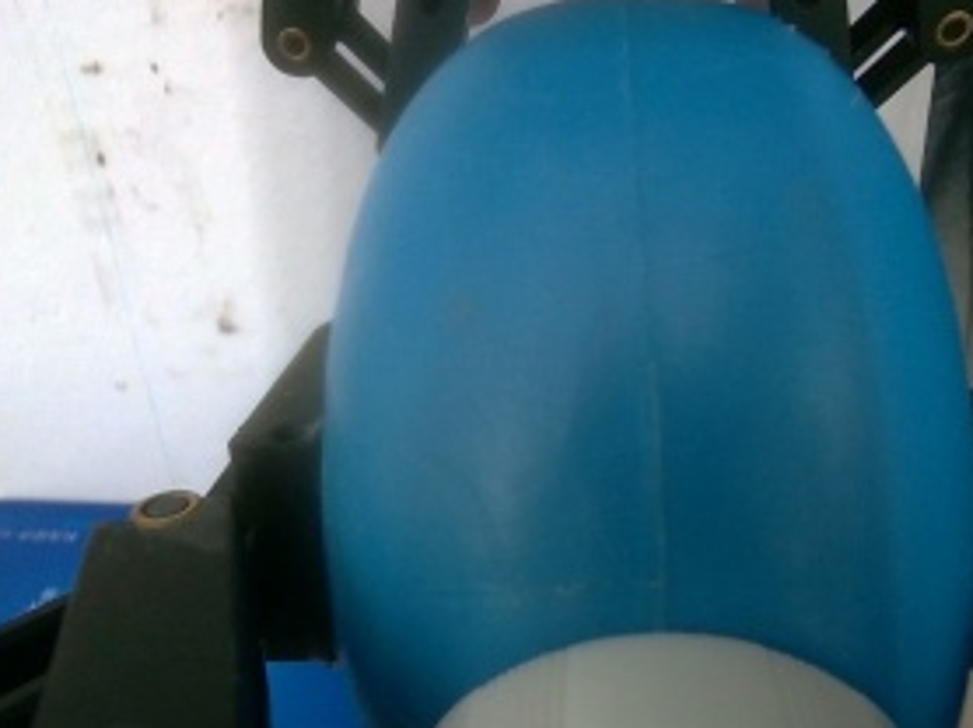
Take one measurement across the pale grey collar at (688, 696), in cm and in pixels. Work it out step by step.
Physical span ≈ 3.2 cm
Edges: (463, 696), (866, 696)
Apparent span = 866 − 463 = 403 px
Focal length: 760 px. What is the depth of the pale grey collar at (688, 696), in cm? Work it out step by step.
Depth = focal length × physical span / apparent span = 760 × 3.2 / 403 = 6.0 cm
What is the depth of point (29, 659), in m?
0.072
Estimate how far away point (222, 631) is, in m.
0.060
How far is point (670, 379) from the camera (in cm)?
6.6
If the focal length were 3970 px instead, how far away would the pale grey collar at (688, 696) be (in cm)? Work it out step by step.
Depth = focal length × physical span / apparent span = 3970 × 3.2 / 403 = 31.5 cm
